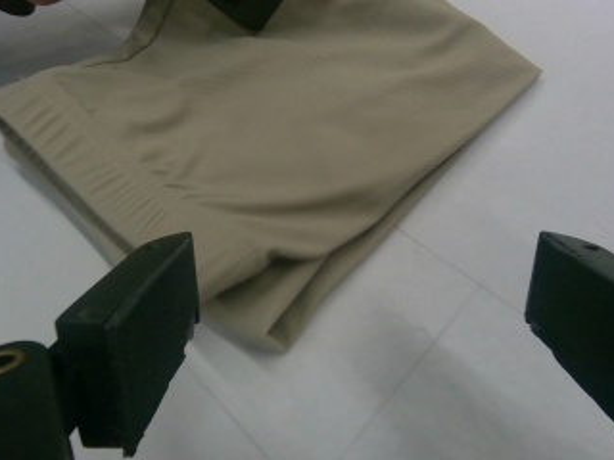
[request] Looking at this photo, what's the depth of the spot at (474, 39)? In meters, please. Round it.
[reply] Roughly 0.19 meters from the viewpoint.
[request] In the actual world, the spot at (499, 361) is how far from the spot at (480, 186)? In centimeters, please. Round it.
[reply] Estimated: 7 centimeters.
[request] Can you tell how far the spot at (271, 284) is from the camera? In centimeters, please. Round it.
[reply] About 14 centimeters.
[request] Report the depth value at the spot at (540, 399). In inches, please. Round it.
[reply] Its depth is about 5 inches.
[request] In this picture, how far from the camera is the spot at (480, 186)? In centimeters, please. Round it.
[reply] 17 centimeters from the camera.
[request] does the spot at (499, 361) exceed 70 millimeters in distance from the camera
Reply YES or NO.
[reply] YES.
